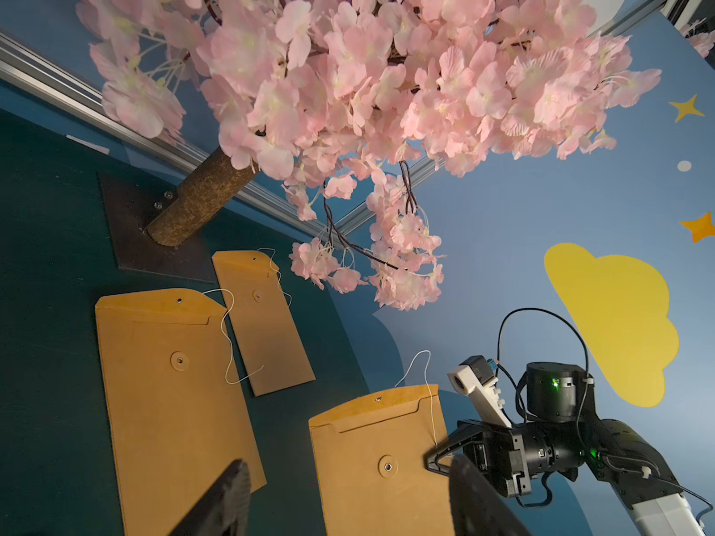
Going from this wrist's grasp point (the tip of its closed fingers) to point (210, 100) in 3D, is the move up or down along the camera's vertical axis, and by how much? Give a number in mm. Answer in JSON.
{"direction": "up", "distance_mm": 156}

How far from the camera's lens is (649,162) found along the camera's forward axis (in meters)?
0.656

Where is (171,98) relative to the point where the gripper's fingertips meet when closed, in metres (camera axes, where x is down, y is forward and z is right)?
(-0.165, 0.119, -0.125)

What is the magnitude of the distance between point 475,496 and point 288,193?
1.283 feet

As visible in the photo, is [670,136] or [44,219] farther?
[670,136]

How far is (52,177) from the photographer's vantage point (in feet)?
1.109

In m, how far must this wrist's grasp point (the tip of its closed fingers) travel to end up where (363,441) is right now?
0.291

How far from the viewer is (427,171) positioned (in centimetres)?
81.0

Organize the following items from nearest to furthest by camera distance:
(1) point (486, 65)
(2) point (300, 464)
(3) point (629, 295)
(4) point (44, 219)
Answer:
(1) point (486, 65)
(4) point (44, 219)
(2) point (300, 464)
(3) point (629, 295)

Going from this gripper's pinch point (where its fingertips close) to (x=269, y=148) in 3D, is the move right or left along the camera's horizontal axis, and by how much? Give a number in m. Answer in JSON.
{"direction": "left", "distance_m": 0.053}

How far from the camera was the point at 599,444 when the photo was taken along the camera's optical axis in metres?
0.354

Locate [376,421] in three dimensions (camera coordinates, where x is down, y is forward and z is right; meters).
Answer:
(0.177, 0.357, 0.022)

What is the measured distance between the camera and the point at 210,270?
47.5 centimetres

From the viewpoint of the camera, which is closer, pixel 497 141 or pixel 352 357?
pixel 497 141

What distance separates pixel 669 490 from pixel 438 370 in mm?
470

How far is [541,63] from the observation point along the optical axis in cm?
25.3

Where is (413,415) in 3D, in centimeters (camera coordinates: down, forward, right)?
(17.3, 36.5, 6.9)

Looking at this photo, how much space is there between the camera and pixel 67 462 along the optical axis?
9.00 inches

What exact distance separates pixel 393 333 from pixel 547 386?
1.559 feet

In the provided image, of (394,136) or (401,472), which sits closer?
(394,136)

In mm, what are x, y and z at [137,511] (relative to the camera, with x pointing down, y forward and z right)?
(205, 249, -198)

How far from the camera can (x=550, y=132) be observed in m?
0.315

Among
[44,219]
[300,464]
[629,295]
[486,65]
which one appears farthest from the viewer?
[629,295]

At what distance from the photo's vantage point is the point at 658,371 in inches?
23.71

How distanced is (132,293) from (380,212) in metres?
0.325

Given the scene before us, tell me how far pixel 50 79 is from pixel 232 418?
39.7 centimetres

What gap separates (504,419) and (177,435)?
386 mm
